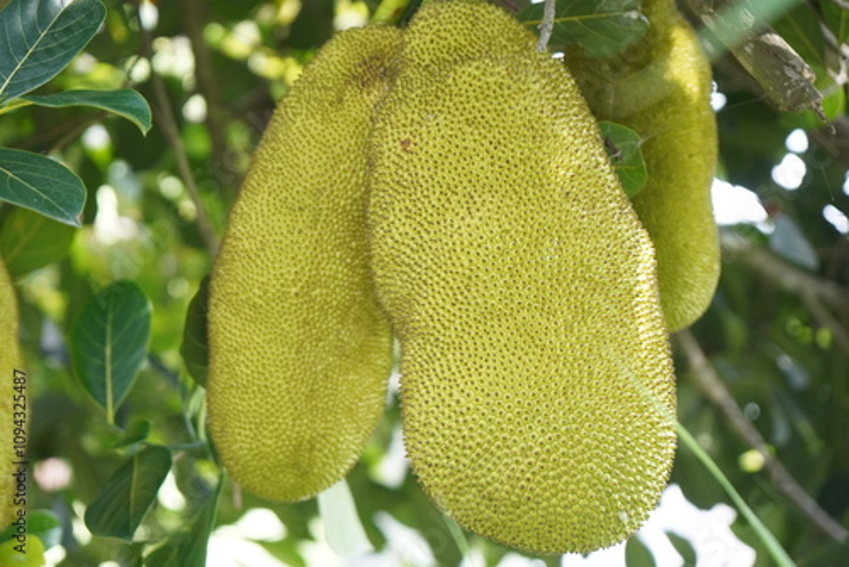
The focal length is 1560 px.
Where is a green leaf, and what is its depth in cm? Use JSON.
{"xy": [111, 343], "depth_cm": 140.7}
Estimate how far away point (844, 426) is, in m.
1.829
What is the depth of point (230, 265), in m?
1.307
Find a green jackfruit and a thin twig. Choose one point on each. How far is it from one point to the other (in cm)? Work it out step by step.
Green jackfruit: at (301, 286), depth ~ 127.4 cm
Thin twig: at (177, 146), depth ~ 168.0 cm
Gap in the image plane ~ 22.3 cm
Depth gap = 168.0 - 127.4 = 40.6 cm
Straight-line distance = sqrt(gap in the image plane**2 + depth gap**2) = sqrt(22.3**2 + 40.6**2) = 46.3 cm
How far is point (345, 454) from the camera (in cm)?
130.7
